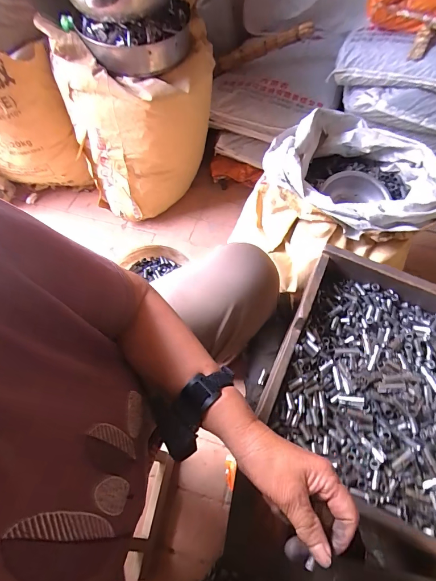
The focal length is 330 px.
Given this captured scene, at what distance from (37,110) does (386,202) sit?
0.831 metres

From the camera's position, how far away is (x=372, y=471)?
1.494 ft

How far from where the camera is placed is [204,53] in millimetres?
761

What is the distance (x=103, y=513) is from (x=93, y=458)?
2.22 inches

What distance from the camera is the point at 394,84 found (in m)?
0.882

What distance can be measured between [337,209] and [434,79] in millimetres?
520

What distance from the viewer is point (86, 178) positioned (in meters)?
1.078

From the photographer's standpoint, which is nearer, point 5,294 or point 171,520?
point 5,294

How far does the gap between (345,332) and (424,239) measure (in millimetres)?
825

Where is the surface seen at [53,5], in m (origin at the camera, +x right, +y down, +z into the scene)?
(-0.322, -0.556, 0.653)

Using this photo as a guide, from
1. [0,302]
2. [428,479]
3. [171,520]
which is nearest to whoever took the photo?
[0,302]

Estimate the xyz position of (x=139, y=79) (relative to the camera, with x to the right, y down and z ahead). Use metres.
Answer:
(-0.171, -0.461, 0.730)

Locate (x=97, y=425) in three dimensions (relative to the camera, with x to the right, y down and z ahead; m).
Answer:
(-0.115, 0.128, 0.318)

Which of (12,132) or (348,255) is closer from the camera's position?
(348,255)

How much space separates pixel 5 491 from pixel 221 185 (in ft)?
3.698

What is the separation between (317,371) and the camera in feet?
1.737

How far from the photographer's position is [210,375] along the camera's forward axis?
371 mm

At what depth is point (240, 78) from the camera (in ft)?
3.122

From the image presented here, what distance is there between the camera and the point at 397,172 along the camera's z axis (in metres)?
0.782

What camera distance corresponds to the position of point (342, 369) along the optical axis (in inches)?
20.77

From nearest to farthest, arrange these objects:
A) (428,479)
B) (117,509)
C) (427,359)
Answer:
(117,509)
(428,479)
(427,359)

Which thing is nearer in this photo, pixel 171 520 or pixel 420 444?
pixel 420 444

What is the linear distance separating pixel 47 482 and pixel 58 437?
0.111ft
